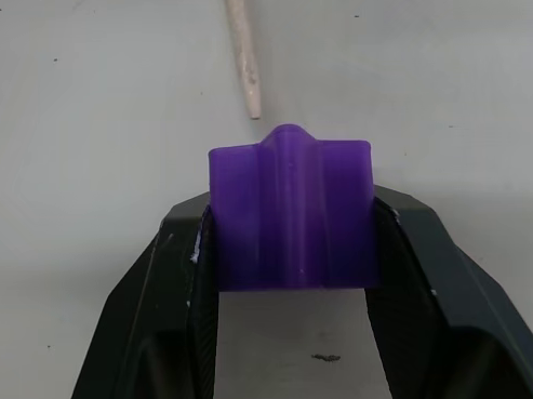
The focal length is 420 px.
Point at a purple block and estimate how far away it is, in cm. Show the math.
Location: (292, 194)
Edges: (289, 124), (296, 287)
Size in the image = sqrt((296 - 289)^2 + (287 - 124)^2) = 163 px
Physical size: about 2.9 cm
Distance from the camera = focal length * physical size / size in the image = 420 * 2.9 / 163 = 7.5 cm
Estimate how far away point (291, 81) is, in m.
0.108
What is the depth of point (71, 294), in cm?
9.7
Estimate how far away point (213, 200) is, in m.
0.083
